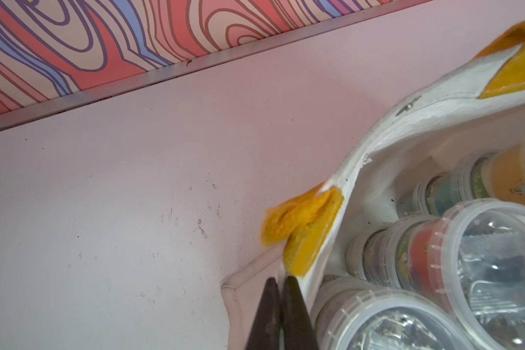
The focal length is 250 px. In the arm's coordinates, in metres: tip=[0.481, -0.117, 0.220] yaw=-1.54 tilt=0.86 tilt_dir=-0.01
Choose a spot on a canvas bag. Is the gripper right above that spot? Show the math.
Canvas bag: pixel (401, 120)
Spot straight below the gripper: (267, 272)
Offset right in the image ≈ 0.061 m
Offset up in the image ≈ 0.071 m
Image right, in the arm's axes = (cos(yaw), sin(yaw)) = (cos(-1.54), sin(-1.54)) = (0.031, -1.000)
Image up, in the arm's axes = (-sin(yaw), cos(yaw)) = (1.000, 0.031)
Move = offset right · image right + offset up · image up = 0.061 · (0.031, -1.000) + 0.071 · (1.000, 0.031) = (0.073, -0.059) m
Target = tip + move = (0.481, -0.117) + (0.073, -0.059) = (0.554, -0.176) m
Length of the move = √(0.073² + (-0.059)²) = 0.094 m
Lined up (within 0.02 m)? 0.094 ≥ 0.02, so no
